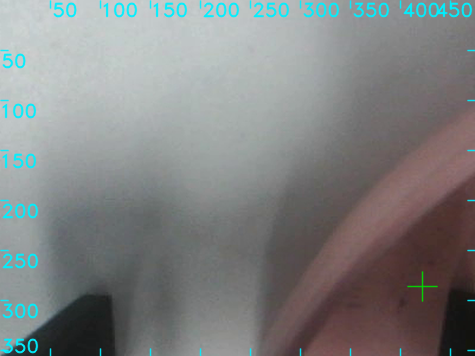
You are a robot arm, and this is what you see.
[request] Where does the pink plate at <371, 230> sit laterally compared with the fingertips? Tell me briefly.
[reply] 1.9 cm right, roughly.
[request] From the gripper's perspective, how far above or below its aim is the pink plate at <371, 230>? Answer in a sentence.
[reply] Moving 2.2 cm up aligns it.
